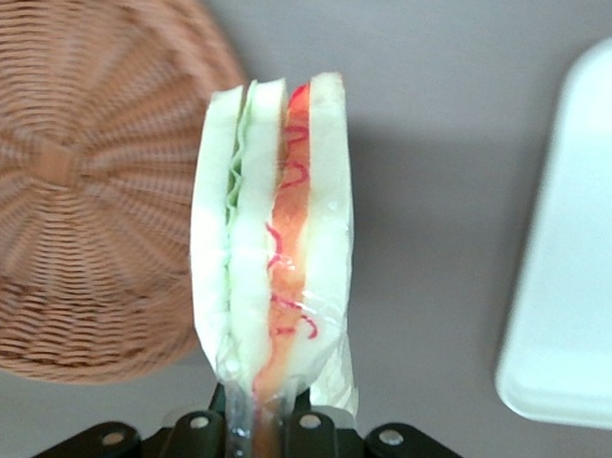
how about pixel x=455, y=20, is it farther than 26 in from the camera no
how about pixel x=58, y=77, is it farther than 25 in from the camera no
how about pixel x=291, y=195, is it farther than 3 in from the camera yes
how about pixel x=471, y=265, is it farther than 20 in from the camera no
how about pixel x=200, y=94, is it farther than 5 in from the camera yes
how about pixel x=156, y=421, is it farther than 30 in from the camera no
